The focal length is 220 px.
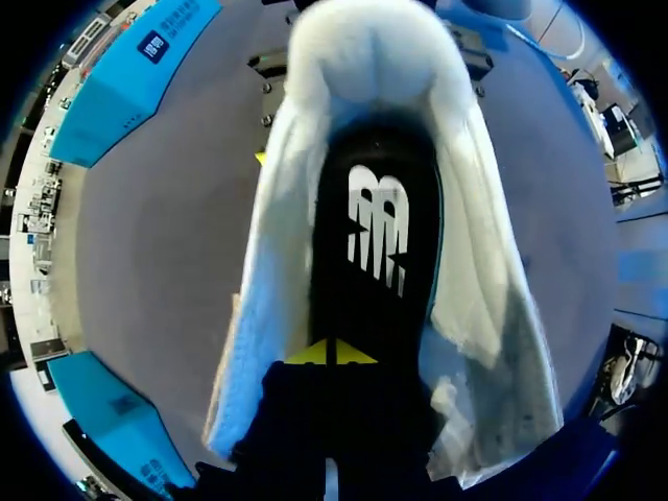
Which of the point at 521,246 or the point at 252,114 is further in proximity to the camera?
the point at 252,114

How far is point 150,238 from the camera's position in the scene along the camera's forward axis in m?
0.172

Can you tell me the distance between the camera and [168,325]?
16.7 cm

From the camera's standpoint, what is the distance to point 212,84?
0.552 ft

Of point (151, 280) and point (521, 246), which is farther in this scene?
point (151, 280)

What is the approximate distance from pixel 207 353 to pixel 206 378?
0.030 meters

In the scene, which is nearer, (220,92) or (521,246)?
(521,246)

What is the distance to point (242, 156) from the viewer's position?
158mm

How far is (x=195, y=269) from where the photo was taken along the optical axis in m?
0.162

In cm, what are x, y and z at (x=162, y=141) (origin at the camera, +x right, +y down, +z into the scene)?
(-20.1, -13.5, 17.6)

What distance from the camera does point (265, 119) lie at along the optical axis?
93 mm

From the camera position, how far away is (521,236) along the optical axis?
12.5cm

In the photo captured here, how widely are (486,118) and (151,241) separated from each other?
1.120 ft

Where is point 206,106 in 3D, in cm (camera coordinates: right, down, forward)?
(-13.5, -15.9, 16.7)

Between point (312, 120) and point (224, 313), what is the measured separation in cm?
15.4

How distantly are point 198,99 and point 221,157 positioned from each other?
109mm

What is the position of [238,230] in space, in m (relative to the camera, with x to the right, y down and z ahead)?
(-0.071, -0.019, 0.156)

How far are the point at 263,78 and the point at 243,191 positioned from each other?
4.94 inches

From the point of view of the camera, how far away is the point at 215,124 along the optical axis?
0.164 metres

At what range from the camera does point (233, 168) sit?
15.8 centimetres
